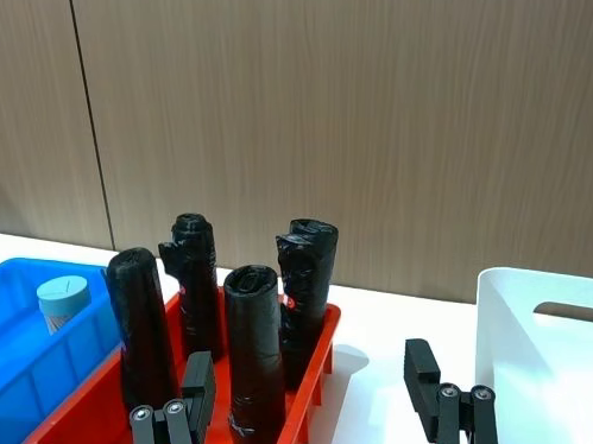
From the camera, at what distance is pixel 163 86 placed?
2.061 ft

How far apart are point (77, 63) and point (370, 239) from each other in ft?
1.563

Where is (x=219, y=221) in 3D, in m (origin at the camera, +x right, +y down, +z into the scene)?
(-0.112, -0.001, 0.682)

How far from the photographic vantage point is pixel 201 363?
0.509 feet

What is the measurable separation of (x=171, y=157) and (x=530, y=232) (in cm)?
48.1

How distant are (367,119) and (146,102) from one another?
308 mm

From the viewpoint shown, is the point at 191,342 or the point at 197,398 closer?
the point at 197,398

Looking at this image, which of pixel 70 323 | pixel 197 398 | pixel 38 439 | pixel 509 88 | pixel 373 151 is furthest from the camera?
pixel 373 151

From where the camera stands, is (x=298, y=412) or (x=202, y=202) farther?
(x=202, y=202)

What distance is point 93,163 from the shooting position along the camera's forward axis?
27.95 inches

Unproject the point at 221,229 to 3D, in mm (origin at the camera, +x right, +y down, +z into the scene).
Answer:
(-109, 11, 686)

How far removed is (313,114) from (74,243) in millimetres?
475

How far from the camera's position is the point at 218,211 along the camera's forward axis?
26.64 inches

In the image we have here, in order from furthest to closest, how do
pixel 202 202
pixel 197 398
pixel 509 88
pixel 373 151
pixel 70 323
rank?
pixel 202 202 → pixel 373 151 → pixel 509 88 → pixel 70 323 → pixel 197 398

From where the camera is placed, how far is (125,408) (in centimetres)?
40.4

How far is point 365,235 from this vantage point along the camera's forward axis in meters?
0.621

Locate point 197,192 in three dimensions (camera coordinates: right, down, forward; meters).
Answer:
(-0.142, -0.042, 0.675)

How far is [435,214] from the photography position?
580mm

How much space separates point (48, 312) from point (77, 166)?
31.3 cm

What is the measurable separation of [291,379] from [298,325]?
0.187 ft

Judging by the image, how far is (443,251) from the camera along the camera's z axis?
23.44 inches

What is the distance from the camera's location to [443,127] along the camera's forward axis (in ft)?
1.762

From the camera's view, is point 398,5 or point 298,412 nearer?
point 298,412
